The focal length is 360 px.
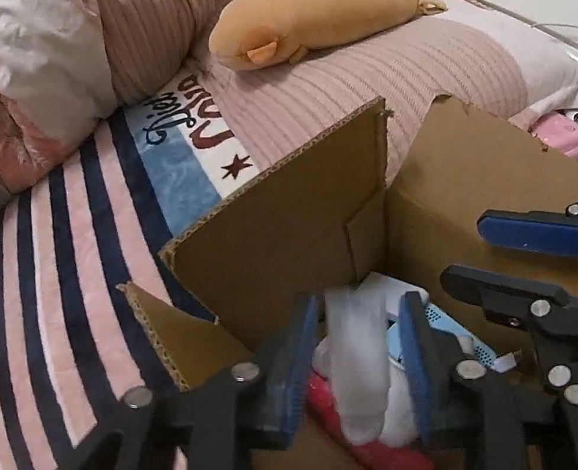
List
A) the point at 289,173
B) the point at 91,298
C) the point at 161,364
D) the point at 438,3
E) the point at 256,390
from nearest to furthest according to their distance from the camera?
1. the point at 256,390
2. the point at 289,173
3. the point at 161,364
4. the point at 91,298
5. the point at 438,3

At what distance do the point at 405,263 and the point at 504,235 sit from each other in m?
0.118

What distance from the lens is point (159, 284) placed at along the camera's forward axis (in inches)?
13.56

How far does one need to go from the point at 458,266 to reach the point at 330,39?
344 mm

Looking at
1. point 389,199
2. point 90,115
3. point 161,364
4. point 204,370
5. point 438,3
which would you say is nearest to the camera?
point 204,370

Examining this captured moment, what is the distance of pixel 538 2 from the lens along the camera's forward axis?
0.355 m

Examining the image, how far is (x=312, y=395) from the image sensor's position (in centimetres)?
23.7

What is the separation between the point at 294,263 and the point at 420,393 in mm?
131

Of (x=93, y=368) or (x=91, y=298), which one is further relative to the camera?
(x=91, y=298)

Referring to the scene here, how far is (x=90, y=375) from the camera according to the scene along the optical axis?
29.4cm

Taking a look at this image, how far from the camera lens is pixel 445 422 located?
0.211 ft

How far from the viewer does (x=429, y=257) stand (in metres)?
0.231

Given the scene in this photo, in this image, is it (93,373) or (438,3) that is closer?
(93,373)

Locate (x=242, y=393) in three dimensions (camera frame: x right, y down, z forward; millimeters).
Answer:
(-12, 36, 77)

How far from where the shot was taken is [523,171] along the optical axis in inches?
6.15

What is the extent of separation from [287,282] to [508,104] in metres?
0.291

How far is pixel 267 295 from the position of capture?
0.664 ft

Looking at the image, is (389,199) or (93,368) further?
(93,368)

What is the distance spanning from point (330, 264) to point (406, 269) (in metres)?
0.074

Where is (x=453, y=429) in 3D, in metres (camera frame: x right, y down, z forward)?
(0.032, 0.042, 0.063)

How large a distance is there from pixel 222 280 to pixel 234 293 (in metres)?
0.016

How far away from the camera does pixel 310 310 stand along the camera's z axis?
0.115m

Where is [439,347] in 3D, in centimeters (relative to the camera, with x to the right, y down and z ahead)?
(3.9, 3.1, 8.6)
